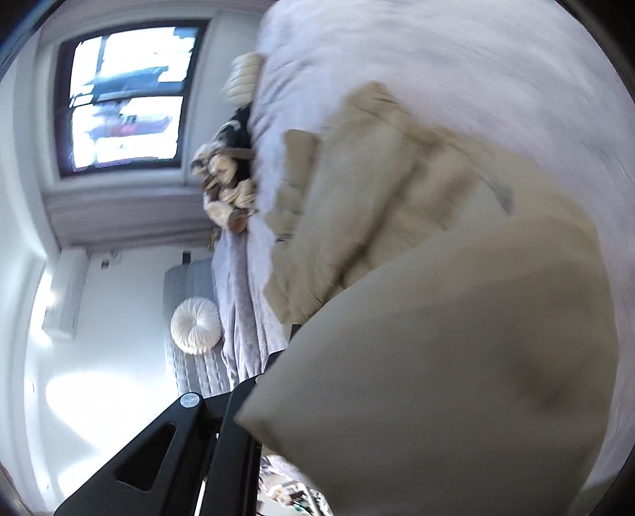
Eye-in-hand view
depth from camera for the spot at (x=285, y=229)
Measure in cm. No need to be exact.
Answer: Around 50 cm
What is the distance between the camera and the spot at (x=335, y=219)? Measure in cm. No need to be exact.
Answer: Around 31 cm
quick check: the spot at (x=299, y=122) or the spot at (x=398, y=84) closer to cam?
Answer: The spot at (x=398, y=84)
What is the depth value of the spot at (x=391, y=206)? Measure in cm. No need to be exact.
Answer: Around 24 cm
